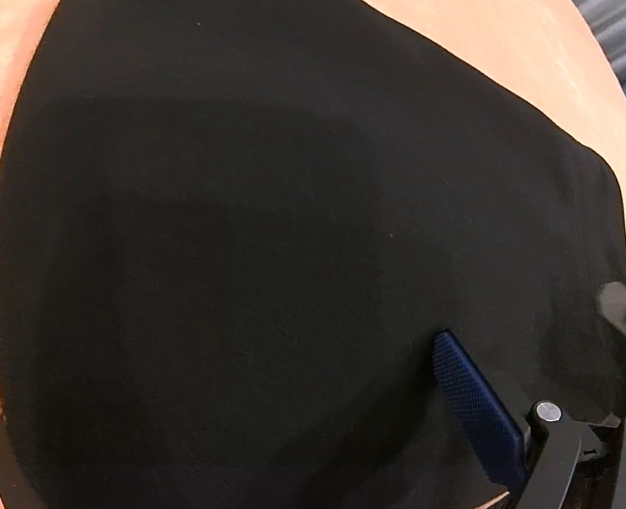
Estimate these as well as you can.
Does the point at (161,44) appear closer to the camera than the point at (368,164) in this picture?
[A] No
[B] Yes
B
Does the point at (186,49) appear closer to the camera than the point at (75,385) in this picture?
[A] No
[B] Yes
A
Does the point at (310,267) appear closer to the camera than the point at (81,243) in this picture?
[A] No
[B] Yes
A
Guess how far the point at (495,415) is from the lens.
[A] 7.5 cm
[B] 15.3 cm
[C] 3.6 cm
A
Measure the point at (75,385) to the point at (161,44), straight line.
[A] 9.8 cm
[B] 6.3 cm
A
